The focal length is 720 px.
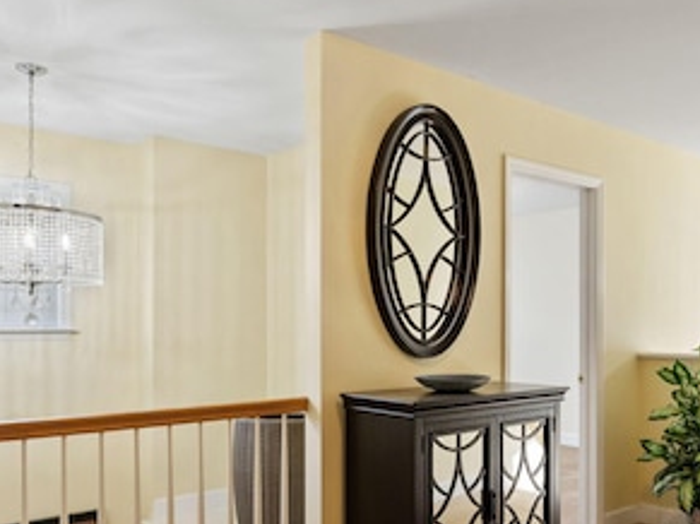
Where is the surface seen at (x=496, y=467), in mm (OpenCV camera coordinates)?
(596, 829, 2804)

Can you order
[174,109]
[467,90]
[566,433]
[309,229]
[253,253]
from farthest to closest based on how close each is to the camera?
1. [566,433]
2. [253,253]
3. [174,109]
4. [467,90]
5. [309,229]

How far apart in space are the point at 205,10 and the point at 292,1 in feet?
1.14

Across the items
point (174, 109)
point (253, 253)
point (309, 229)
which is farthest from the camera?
point (253, 253)

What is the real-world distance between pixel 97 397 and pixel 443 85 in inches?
111

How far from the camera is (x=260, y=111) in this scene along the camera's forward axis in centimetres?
409

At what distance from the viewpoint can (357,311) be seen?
9.84 feet

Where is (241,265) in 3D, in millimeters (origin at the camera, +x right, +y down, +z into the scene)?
(-707, 39, 4965)

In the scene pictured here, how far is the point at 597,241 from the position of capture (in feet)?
13.4

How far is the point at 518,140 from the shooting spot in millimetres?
3680

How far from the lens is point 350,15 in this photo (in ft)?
9.25

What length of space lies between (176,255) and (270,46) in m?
1.95

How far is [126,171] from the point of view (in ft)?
15.7

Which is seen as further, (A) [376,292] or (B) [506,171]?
(B) [506,171]

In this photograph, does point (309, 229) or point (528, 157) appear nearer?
point (309, 229)

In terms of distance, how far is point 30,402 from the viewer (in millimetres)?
4316

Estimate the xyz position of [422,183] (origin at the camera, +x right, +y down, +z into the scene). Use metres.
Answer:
(0.33, -0.34, 3.26)

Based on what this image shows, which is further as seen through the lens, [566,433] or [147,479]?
[566,433]

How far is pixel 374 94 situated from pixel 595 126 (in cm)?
162

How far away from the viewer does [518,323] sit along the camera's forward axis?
7.14 meters

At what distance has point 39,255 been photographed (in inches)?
138

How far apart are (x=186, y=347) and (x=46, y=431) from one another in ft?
7.60

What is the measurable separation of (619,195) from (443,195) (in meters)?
1.44
